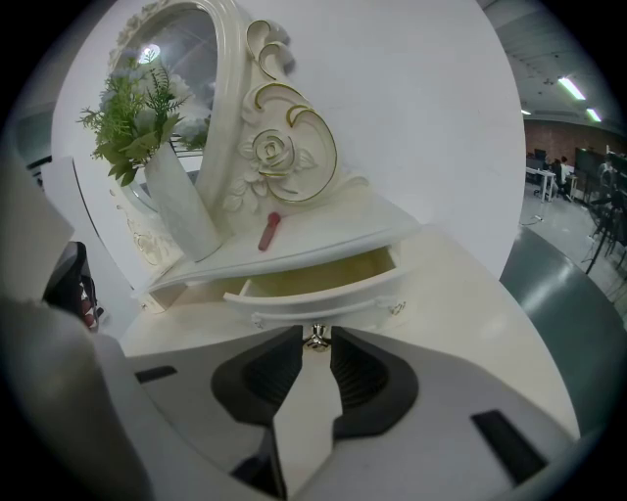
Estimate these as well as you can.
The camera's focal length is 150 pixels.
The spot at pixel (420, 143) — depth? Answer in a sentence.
It's about 17.9 cm away.
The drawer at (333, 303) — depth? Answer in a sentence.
It's about 10.8 cm away.
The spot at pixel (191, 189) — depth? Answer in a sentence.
It's about 17.7 cm away.
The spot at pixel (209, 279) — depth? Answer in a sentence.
It's about 15.8 cm away.
